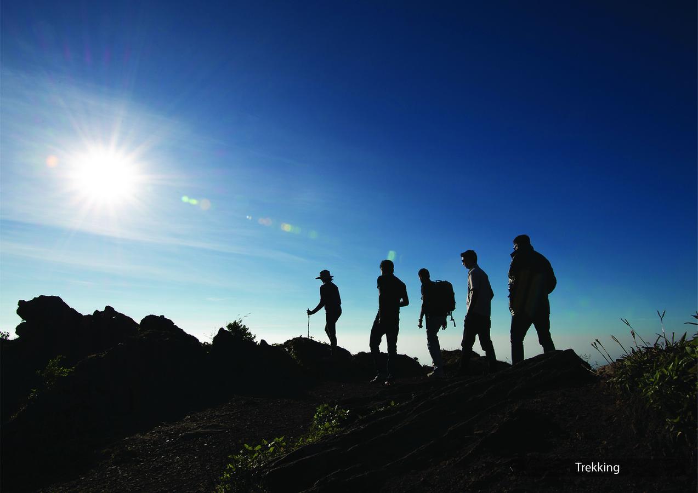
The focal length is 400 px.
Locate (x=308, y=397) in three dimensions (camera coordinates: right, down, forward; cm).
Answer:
(-108, 403, 1067)

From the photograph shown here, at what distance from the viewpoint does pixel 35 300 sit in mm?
14523

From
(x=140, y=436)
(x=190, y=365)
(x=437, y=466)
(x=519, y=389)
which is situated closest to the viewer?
(x=437, y=466)

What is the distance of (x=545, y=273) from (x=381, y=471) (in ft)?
17.4

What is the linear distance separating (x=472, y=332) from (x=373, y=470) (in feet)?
17.1

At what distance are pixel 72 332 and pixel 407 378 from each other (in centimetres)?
1203

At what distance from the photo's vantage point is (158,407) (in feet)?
33.1

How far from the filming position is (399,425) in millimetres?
4746

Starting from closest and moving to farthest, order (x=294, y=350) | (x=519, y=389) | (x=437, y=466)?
(x=437, y=466) → (x=519, y=389) → (x=294, y=350)

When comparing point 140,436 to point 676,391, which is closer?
point 676,391

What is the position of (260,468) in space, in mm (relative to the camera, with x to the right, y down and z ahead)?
(-1086, 2728, 4941)

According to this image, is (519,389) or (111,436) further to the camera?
(111,436)

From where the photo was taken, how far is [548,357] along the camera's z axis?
5336 millimetres

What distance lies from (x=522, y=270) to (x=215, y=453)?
627 centimetres

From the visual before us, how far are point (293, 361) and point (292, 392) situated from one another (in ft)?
8.90

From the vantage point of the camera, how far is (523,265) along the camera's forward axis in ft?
25.3

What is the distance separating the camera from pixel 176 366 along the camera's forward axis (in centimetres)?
1175

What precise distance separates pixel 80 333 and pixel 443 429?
1480 cm

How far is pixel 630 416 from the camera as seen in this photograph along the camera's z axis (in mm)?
3514

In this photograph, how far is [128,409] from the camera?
995 cm

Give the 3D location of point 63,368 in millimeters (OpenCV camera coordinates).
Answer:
(-7625, 3263, 10742)

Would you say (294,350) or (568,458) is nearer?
(568,458)

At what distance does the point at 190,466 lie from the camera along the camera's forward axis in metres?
6.04
